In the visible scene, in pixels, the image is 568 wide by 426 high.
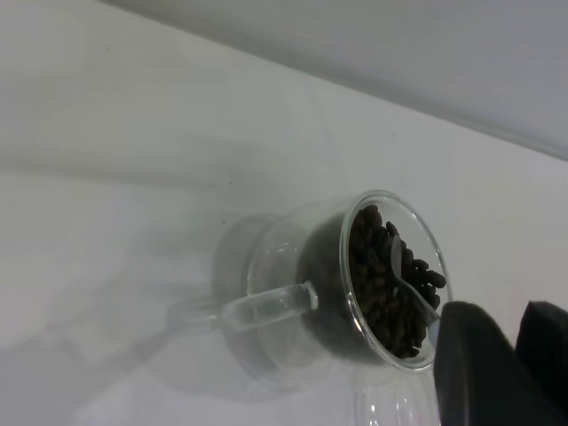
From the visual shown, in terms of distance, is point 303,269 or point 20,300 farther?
point 303,269

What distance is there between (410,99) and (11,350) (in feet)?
1.287

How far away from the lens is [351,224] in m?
0.252

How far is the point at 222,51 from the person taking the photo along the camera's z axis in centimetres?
33.6

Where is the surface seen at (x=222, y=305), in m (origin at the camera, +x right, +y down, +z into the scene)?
(-0.035, 0.045, 0.281)

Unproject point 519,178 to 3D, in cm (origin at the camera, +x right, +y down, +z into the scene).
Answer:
(26.5, -4.7, 63.4)

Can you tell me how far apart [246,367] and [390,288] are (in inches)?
3.31

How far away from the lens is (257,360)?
0.941 feet

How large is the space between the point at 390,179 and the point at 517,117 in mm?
258

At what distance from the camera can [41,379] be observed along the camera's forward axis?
21.1cm

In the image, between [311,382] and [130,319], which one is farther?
[311,382]

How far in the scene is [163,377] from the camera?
9.72 inches

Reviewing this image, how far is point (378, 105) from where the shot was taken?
452mm

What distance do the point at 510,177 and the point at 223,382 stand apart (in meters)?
0.464

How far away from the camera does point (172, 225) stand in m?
0.273

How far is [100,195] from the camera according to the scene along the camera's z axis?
0.250 metres

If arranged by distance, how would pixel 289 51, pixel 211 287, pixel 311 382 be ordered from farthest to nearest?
1. pixel 289 51
2. pixel 311 382
3. pixel 211 287

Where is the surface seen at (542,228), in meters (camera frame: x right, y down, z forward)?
(0.294, 0.011, 0.639)

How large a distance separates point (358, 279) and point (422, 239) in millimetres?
61

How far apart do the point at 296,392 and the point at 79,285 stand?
0.438ft

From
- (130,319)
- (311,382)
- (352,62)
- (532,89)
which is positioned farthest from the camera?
(532,89)

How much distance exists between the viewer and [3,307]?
208mm

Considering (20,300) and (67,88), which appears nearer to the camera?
(20,300)
